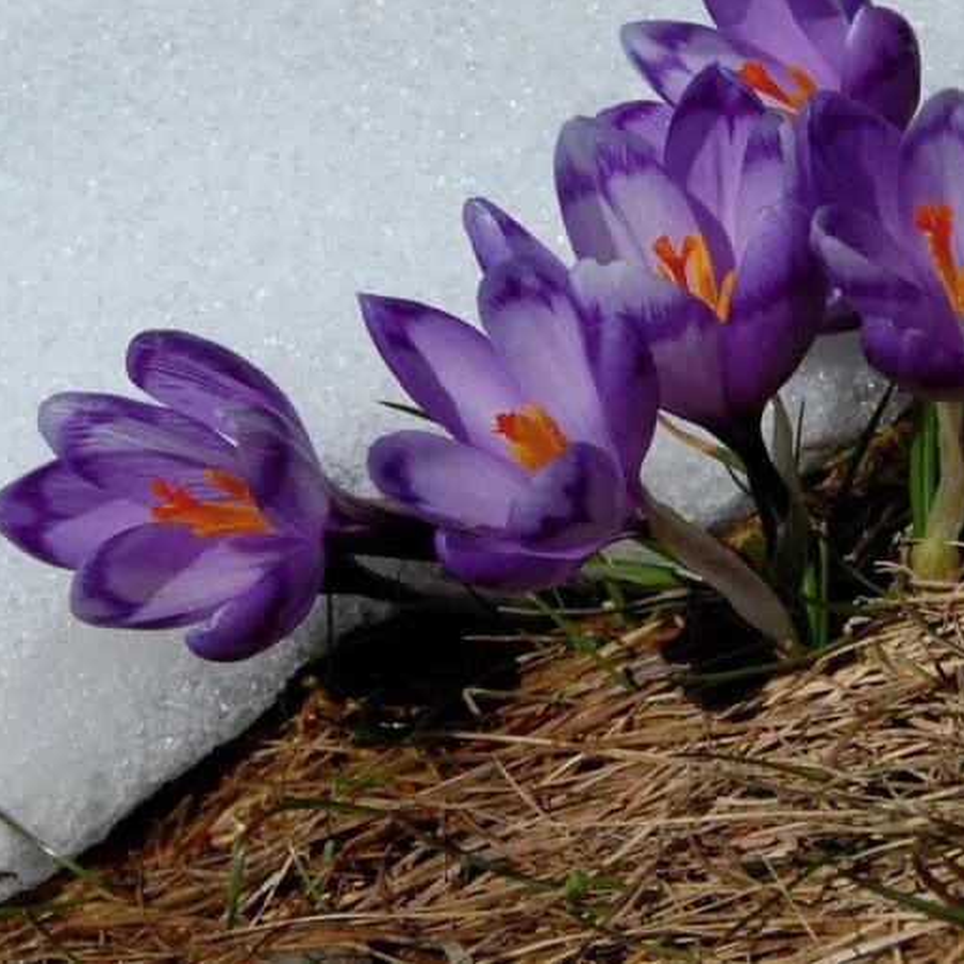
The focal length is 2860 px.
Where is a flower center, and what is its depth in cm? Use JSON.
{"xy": [210, 508], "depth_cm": 41.7}
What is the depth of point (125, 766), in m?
0.48
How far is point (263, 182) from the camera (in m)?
0.54
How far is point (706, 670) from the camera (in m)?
0.46
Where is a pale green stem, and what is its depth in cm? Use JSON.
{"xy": [949, 491], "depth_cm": 44.5}
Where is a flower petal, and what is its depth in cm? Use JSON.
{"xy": [772, 308], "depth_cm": 41.0}
